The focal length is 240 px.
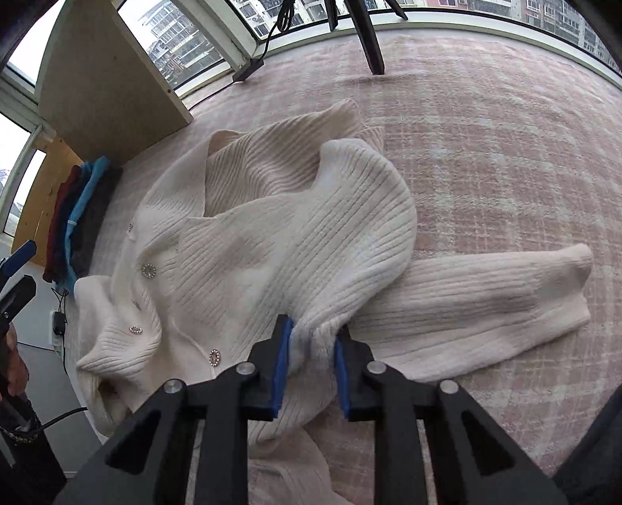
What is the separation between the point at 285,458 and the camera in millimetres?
108

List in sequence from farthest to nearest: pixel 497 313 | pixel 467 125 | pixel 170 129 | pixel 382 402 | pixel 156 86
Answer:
pixel 170 129, pixel 156 86, pixel 467 125, pixel 497 313, pixel 382 402

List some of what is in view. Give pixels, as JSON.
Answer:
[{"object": "wood-panelled wall", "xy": [46, 192]}]

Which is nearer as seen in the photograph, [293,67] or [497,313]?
[497,313]

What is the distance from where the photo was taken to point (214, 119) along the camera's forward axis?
11.36 inches

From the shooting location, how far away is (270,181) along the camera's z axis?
14.9 cm

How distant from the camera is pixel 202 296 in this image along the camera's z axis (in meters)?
0.140

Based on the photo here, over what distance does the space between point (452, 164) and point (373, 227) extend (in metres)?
0.089

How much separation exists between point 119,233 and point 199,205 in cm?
28.1

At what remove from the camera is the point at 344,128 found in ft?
0.477

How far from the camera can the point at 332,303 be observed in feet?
0.312

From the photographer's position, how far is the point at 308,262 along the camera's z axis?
0.110 meters

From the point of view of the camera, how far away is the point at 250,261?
13.1cm

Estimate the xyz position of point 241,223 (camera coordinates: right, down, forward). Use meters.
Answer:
(-0.041, -0.017, 0.138)

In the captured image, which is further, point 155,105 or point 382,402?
point 155,105

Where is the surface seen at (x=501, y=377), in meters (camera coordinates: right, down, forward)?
(0.102, 0.065, 0.086)

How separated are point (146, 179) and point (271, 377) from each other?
1.325 feet

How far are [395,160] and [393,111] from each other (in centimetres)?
5.6
